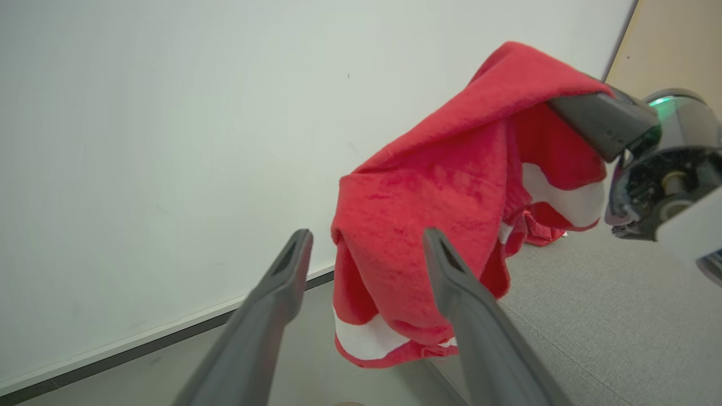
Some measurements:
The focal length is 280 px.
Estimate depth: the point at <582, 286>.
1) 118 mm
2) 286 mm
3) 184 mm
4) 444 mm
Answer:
4)
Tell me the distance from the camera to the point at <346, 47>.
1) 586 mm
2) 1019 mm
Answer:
1)
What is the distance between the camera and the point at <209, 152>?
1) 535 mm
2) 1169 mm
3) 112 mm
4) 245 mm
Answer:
1)
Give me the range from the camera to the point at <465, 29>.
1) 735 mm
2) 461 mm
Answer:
1)
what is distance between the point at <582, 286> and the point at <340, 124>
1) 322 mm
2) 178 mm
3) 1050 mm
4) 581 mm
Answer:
4)
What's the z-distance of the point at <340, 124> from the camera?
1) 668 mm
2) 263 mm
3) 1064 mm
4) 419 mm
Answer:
1)
